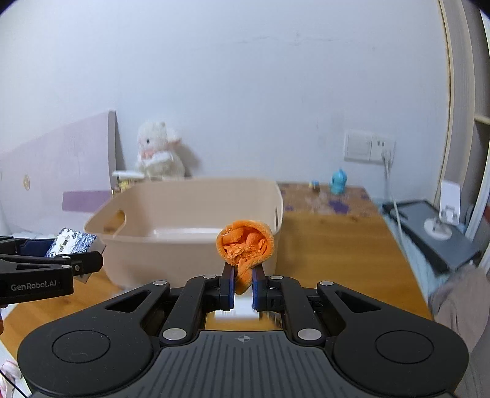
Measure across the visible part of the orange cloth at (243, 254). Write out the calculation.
Physical span ~ 2.8 cm
Edges: (226, 262), (274, 241)
Apparent span = sqrt((274 - 226)**2 + (262 - 241)**2) = 52 px
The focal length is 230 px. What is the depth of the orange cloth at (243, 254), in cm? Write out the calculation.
Depth = focal length * physical span / apparent span = 230 * 2.8 / 52 = 12.4 cm
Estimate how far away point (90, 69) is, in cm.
60.1
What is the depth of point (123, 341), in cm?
4.9
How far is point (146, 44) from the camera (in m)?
0.547
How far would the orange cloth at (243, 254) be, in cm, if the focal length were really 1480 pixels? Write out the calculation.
Depth = focal length * physical span / apparent span = 1480 * 2.8 / 52 = 79.7 cm
